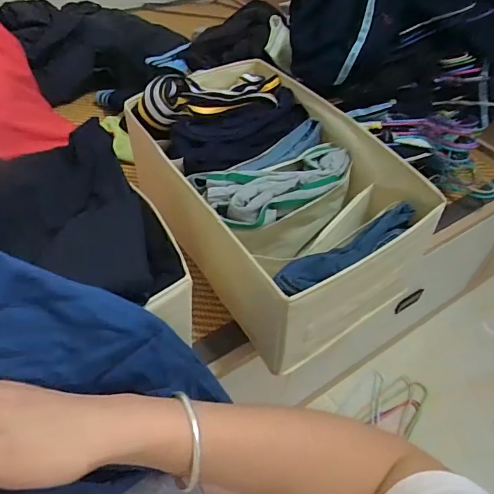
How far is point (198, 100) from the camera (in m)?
0.664
